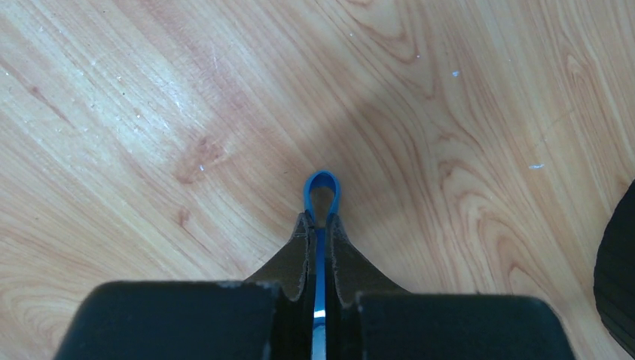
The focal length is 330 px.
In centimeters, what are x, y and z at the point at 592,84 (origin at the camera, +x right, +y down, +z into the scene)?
(12.7, -4.4, 14.7)

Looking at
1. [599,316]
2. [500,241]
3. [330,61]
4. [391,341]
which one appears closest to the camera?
[391,341]

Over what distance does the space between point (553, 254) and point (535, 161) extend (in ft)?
0.190

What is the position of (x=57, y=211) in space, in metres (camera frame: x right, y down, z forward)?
(-0.118, 0.014, 0.148)

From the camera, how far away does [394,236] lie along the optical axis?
0.164 meters

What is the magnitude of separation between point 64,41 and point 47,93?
0.074ft

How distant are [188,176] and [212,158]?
0.014m

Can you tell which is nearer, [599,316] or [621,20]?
[621,20]

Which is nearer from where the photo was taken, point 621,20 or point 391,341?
point 391,341

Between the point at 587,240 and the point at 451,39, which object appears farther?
the point at 587,240

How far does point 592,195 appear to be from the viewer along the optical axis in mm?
165

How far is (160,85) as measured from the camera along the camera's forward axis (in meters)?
0.135

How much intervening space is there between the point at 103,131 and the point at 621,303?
0.882 ft

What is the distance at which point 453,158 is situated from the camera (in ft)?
0.503

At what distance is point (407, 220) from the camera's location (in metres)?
0.162

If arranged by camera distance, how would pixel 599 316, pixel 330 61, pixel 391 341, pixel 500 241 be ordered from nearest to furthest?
pixel 391 341
pixel 330 61
pixel 500 241
pixel 599 316

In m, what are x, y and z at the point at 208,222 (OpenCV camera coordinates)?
(-0.052, 0.020, 0.154)

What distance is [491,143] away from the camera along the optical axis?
0.500 ft

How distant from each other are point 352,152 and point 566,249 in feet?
0.439

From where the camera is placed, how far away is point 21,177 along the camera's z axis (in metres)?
0.142

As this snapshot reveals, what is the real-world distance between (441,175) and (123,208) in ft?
0.492

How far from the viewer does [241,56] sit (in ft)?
0.437

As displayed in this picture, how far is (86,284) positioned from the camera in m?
0.160
